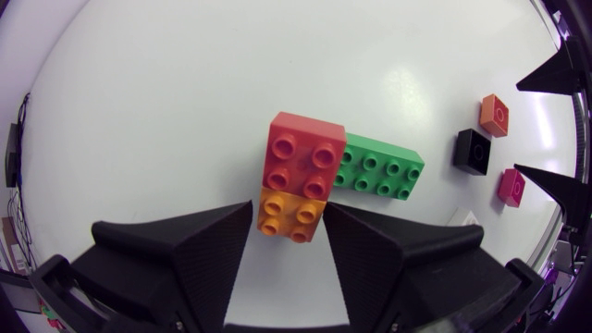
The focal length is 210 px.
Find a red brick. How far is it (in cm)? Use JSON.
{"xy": [301, 162], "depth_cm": 11.0}
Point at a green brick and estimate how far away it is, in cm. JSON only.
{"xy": [379, 173], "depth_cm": 12.2}
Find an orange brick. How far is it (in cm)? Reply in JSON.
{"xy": [291, 215], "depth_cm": 12.4}
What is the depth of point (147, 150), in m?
0.16
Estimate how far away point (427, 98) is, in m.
0.15
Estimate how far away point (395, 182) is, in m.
0.12
